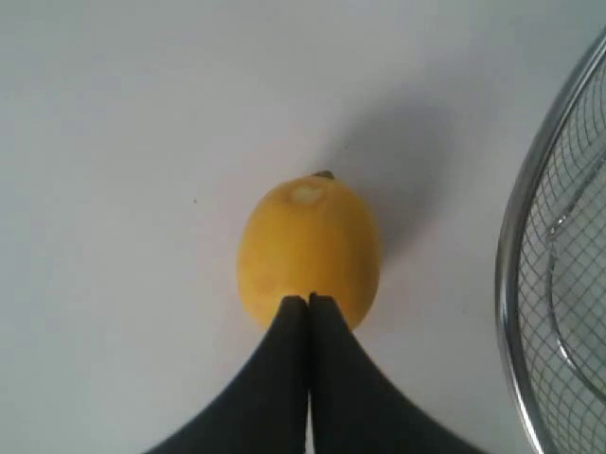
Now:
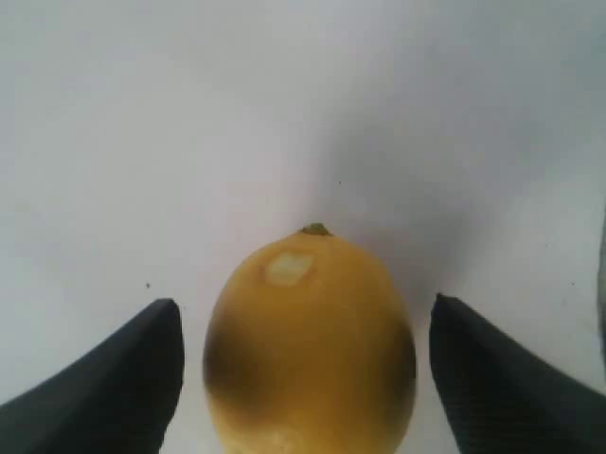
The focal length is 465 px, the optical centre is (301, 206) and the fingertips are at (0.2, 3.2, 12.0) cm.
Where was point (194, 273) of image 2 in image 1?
[222, 196]
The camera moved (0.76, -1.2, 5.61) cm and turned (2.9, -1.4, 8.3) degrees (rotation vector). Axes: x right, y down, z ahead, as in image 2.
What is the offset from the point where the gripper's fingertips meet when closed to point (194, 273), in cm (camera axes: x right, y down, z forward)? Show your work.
Same point in image 1: (222, 196)
Lens distortion: small
Without the rotation = (222, 196) rotated by (-2.9, 1.4, -8.3) degrees = (235, 230)
Parallax in y = 230 − 273 = -43 px
Pixels from centre = 230 − 206 = 24 px
Depth = (focal length × move down − pixels from centre × move ahead) ÷ parallax = (465 × (-1.2) − 24 × 5.61) ÷ (-43) = (-558 − 134.64) ÷ (-43) = -692.64 ÷ (-43) = 16.1 cm
Right of the camera = (x − centre x) × depth ÷ focal length = (194 − 301) × 16.1 ÷ 465 = -3.7 cm
Down from the camera = (y − centre y) × depth ÷ focal length = (273 − 206) × 16.1 ÷ 465 = 2.3 cm
Offset = (right, down, depth) − fingertips = (-3.7, 2.3, 16.1) − (0.2, 3.2, 12.0) = (-3.9, -0.9, 4.1) cm
Between the fingers? no
